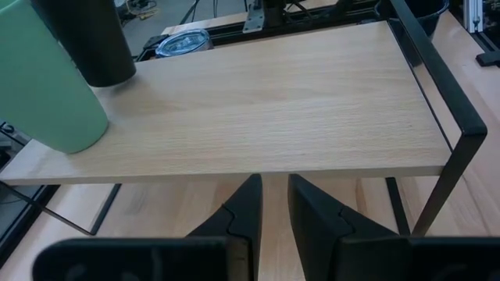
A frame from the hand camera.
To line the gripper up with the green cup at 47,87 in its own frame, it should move 17.6 centimetres left and 2.9 centimetres up.
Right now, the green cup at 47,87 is 20.9 centimetres from the gripper tips.
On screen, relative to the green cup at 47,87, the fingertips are lower.
